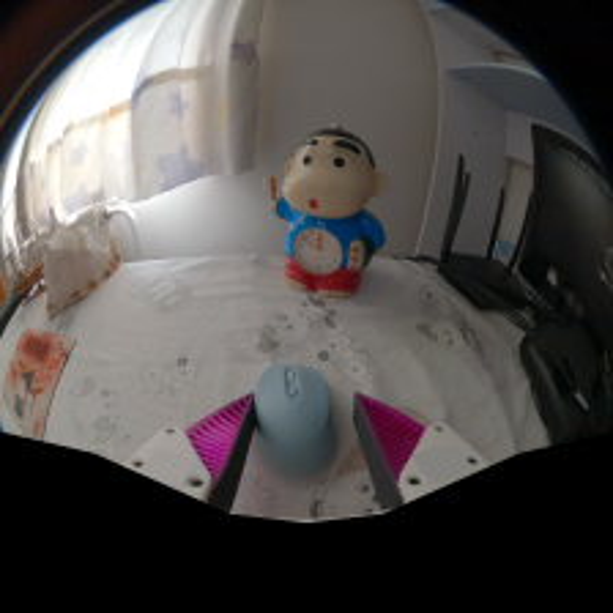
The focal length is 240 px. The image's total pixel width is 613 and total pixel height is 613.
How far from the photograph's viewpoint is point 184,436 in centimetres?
8.7

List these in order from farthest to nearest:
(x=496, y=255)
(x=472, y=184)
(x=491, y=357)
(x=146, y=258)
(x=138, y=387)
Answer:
1. (x=146, y=258)
2. (x=496, y=255)
3. (x=472, y=184)
4. (x=491, y=357)
5. (x=138, y=387)

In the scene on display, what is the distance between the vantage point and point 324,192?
22.6cm

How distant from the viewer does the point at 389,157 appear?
483 millimetres

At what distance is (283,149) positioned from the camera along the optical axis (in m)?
0.473

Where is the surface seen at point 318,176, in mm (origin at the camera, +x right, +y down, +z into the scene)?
(12, -132, 220)

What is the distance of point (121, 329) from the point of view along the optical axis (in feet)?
0.804

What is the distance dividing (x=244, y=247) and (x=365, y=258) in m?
0.425

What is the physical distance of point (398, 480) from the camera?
0.208 ft

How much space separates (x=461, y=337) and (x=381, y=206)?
0.424 metres

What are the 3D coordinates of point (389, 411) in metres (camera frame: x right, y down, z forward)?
(0.047, 0.060, 0.120)

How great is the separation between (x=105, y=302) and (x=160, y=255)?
0.376m

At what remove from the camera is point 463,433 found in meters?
0.167

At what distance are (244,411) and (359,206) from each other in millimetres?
226

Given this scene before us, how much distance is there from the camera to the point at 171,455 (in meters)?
0.070

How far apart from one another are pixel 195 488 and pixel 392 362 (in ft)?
0.736

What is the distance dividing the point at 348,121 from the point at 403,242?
36.4cm

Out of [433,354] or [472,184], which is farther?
[472,184]

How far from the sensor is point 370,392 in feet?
0.689

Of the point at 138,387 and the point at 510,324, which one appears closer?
the point at 138,387

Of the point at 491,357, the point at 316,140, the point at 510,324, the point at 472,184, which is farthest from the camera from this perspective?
the point at 472,184

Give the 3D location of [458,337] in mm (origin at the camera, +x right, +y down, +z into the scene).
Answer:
(201, 43, 270)
